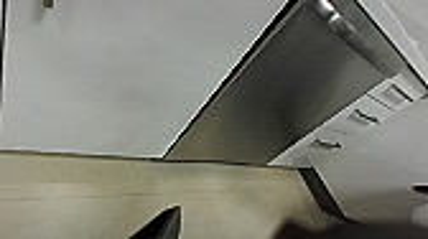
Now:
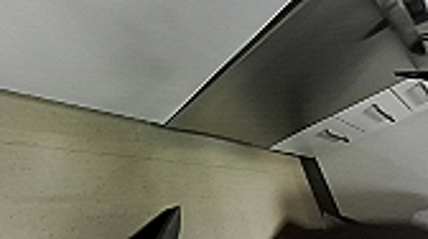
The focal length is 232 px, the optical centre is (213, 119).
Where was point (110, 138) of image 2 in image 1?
[111, 179]
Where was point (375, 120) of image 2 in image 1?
[362, 124]
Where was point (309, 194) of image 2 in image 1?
[313, 203]
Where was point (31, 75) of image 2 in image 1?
[32, 132]
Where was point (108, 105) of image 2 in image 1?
[106, 149]
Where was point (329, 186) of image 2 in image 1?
[331, 192]
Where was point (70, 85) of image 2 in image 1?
[68, 136]
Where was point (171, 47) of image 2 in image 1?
[159, 89]
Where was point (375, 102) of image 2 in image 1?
[358, 108]
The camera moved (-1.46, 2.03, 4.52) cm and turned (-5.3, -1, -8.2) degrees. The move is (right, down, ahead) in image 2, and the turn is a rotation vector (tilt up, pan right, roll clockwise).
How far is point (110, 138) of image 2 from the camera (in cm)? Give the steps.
Match in image 1: (111, 179)
Lens distortion: small
Without the rotation = (111, 179) rotated by (5.3, 1, 8.2) degrees = (112, 142)
Disparity in y = 142 - 138 = 4 px, too small to triangulate
Estimated depth ~ 79.5 cm
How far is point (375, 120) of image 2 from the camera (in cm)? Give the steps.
Match in image 1: (362, 124)
Lens distortion: small
Without the rotation = (362, 124) rotated by (5.3, 1, 8.2) degrees = (367, 124)
Disparity in x = 367 - 375 = -8 px, too small to triangulate
Estimated depth ~ 117.8 cm
